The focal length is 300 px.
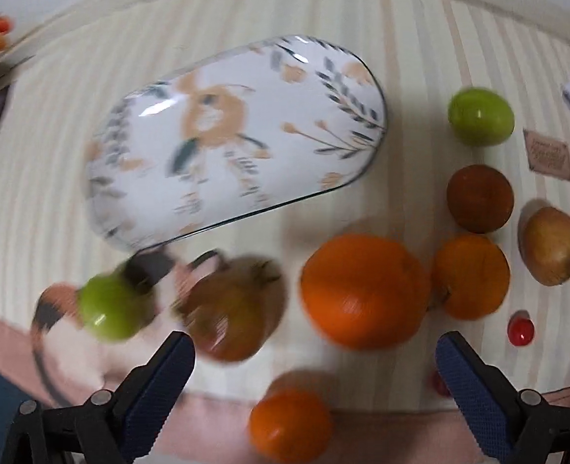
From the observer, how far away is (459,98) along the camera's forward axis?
0.18 m

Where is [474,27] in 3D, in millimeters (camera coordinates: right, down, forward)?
(184, -213, 208)

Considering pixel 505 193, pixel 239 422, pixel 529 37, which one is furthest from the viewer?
pixel 529 37

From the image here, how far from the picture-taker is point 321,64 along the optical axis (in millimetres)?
197

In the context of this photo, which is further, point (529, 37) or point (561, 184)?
point (529, 37)

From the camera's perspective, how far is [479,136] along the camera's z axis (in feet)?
0.57

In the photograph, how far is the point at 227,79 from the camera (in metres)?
0.21

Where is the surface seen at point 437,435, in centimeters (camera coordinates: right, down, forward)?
(10.8, 14.8, 16.1)

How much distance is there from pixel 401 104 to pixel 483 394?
203 mm

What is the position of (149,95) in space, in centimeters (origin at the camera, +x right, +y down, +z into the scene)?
(-11.1, -11.0, 20.9)

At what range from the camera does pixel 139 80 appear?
23.4 cm

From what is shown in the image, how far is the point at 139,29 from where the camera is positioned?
24.9 centimetres

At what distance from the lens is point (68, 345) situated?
0.20 metres

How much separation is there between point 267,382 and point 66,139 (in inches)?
11.45

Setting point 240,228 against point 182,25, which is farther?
point 182,25

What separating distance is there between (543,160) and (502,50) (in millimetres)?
124

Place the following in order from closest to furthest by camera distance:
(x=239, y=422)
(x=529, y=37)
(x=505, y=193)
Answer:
(x=505, y=193) < (x=239, y=422) < (x=529, y=37)

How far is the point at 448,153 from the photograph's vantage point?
0.19m

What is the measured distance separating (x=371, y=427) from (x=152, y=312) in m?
0.17

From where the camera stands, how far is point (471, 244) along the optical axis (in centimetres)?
16.3

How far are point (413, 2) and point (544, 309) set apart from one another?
0.31 m

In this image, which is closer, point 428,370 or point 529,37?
point 428,370

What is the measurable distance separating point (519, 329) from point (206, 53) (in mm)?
340
